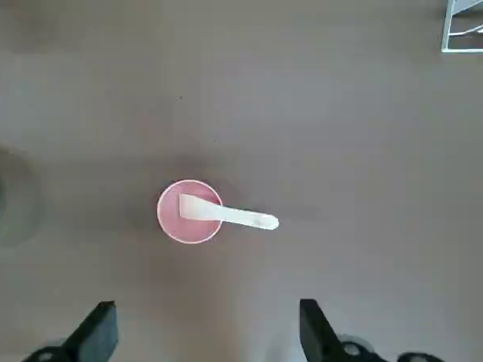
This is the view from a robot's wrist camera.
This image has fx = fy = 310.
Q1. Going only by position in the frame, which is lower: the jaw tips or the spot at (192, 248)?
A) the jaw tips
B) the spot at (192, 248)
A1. A) the jaw tips

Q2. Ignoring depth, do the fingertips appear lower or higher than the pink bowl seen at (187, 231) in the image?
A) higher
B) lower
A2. B) lower

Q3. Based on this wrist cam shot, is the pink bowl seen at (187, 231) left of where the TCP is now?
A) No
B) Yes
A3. B) Yes

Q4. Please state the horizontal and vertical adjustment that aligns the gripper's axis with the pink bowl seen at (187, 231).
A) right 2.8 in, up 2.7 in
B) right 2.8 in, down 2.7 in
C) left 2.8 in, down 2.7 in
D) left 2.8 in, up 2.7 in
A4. C) left 2.8 in, down 2.7 in

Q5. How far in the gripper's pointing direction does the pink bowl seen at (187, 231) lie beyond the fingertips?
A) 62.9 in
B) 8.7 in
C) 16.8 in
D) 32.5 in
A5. C) 16.8 in

